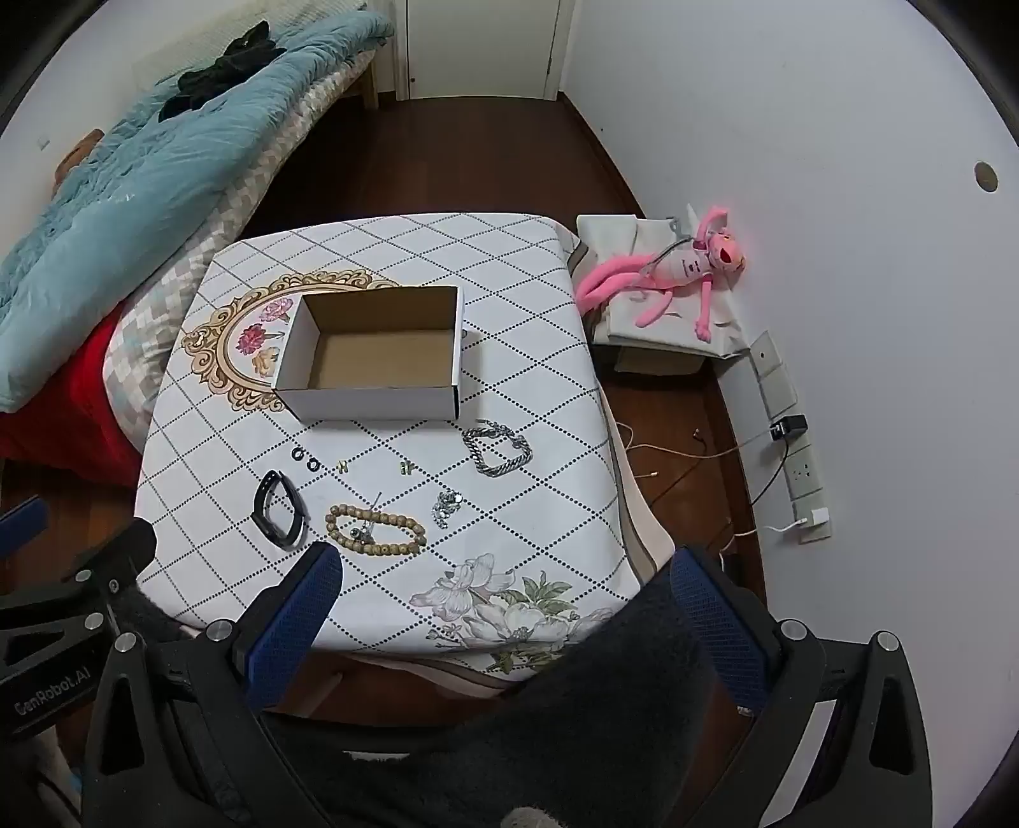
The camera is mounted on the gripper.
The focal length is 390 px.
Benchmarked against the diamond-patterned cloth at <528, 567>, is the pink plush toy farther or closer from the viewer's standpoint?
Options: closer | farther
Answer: farther
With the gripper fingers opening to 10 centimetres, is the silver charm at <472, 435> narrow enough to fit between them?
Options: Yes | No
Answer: Yes
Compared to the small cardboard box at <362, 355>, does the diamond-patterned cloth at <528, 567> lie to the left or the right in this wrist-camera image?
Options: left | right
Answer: right
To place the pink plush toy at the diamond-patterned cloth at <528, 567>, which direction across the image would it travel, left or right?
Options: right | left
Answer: left
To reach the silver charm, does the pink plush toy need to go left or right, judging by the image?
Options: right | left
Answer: left
